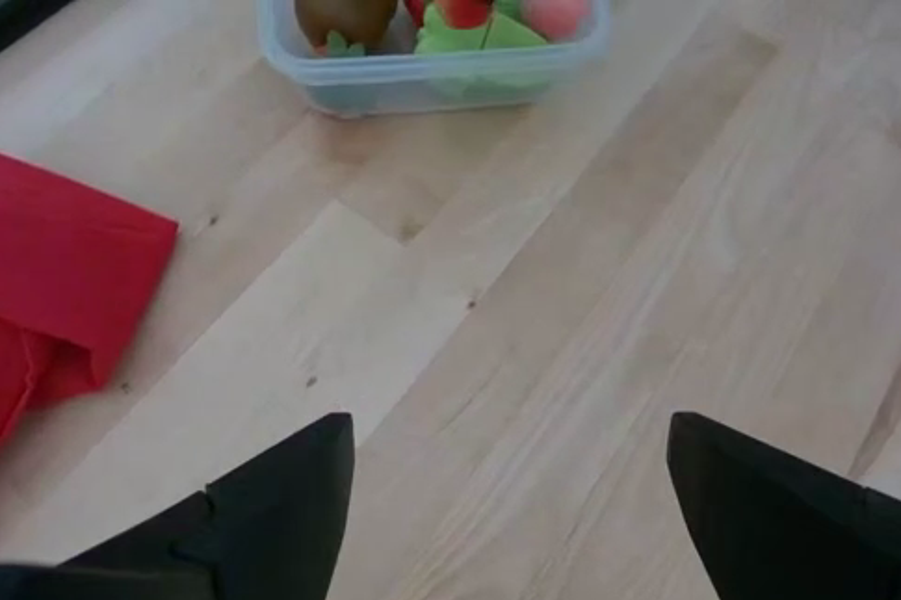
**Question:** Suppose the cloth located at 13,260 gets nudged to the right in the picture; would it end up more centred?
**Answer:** yes

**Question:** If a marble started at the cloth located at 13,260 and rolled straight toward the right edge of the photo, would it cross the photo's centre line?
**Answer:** yes

